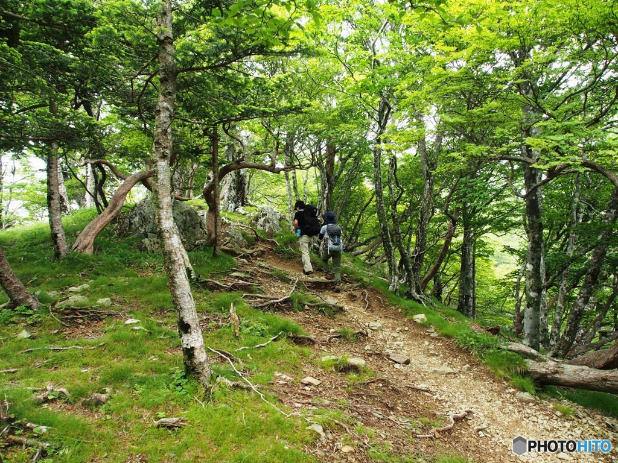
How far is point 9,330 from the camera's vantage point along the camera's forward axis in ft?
17.5

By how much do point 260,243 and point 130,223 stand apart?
582 centimetres

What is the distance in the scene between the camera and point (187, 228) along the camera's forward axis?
39.0 feet

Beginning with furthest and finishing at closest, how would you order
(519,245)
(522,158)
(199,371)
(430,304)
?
1. (519,245)
2. (430,304)
3. (522,158)
4. (199,371)

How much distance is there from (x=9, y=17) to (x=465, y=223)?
51.8 feet

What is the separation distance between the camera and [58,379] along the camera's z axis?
13.4 ft

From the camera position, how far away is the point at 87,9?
17.4ft

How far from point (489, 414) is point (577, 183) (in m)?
10.0

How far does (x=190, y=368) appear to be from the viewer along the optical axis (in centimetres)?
431

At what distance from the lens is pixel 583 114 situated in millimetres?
6586

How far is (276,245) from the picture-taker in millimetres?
14711

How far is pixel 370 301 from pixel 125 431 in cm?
843

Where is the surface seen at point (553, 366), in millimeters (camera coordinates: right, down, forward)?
(5230, 2883, 5957)

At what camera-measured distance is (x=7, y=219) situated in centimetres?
2312

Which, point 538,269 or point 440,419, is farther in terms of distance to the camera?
point 538,269

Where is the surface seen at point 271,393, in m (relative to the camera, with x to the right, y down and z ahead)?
(-0.62, 2.65, 4.55)

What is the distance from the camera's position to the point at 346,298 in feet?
34.8

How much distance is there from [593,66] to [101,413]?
10721 millimetres

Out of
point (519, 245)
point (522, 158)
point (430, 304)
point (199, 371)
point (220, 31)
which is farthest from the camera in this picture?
point (519, 245)

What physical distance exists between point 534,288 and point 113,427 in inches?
423

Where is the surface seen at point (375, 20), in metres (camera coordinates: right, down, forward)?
(2.08, -6.67, 8.79)

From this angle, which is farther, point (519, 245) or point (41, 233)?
point (519, 245)
